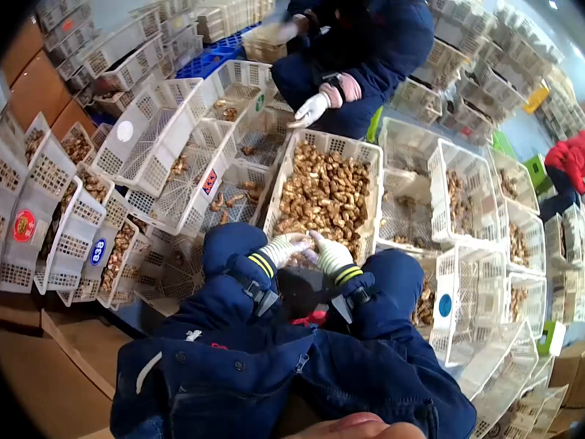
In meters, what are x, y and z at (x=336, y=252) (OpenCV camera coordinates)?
(0.105, 0.081, 0.529)

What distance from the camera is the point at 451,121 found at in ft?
3.91

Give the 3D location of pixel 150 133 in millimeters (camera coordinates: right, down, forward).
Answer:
(-661, -389, 825)

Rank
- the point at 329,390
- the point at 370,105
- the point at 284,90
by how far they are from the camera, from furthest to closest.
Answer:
the point at 284,90 > the point at 370,105 > the point at 329,390

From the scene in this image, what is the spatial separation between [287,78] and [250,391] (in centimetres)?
104.1

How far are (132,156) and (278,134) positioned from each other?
2.614 feet

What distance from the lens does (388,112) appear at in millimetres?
1395

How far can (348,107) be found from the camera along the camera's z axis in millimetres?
702

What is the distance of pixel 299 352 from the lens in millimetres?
229

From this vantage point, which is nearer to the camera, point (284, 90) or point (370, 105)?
point (370, 105)

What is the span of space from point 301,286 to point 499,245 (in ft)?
3.02

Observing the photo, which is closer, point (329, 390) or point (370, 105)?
point (329, 390)

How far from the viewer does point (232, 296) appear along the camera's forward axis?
0.41 meters

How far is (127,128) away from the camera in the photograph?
0.74 metres

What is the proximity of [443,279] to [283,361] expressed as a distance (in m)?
0.80

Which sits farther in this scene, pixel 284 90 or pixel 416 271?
pixel 284 90

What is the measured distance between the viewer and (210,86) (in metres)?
1.03

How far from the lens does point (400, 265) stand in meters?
0.49

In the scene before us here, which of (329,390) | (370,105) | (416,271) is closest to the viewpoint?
(329,390)

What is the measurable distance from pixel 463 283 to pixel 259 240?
2.961 ft

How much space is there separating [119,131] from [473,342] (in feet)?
6.11

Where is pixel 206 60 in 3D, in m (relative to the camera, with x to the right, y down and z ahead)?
(-0.706, -1.255, 1.350)

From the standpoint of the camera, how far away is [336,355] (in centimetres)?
25.8
